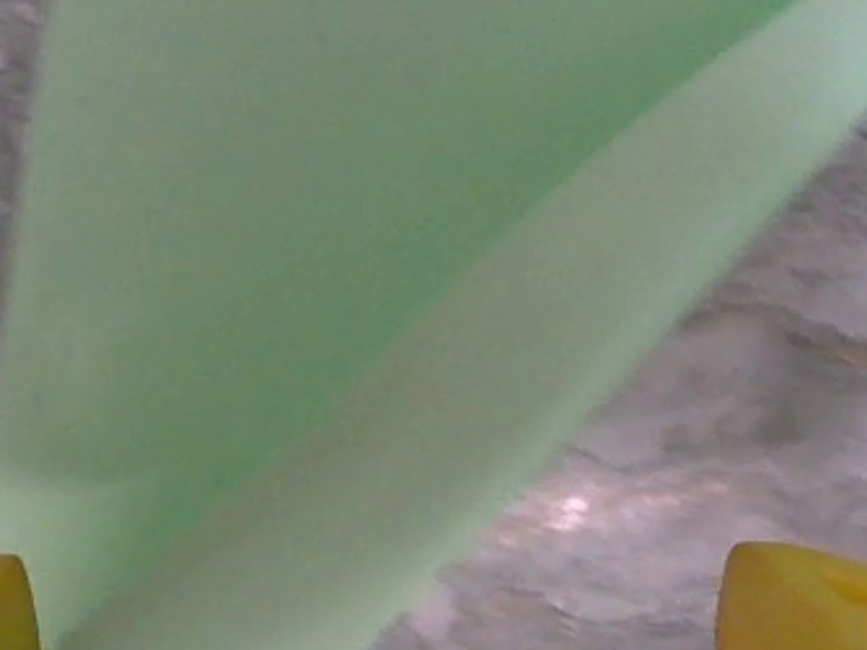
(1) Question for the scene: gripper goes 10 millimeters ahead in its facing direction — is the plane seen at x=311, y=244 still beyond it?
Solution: yep
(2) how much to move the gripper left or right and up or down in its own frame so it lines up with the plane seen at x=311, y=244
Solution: left by 7 millimeters and up by 24 millimeters
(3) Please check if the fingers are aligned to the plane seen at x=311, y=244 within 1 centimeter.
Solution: nope
